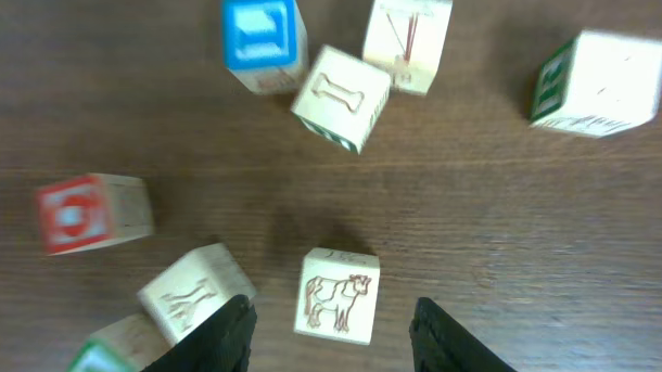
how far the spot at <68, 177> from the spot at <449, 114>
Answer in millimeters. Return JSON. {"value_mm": 204}
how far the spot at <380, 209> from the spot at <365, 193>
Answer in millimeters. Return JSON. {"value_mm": 11}
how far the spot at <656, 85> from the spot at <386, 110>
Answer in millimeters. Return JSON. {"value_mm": 104}
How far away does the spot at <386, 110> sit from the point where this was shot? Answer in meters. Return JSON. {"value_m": 0.175}
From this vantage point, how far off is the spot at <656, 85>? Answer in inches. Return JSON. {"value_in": 5.2}
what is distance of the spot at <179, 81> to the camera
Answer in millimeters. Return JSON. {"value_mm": 187}
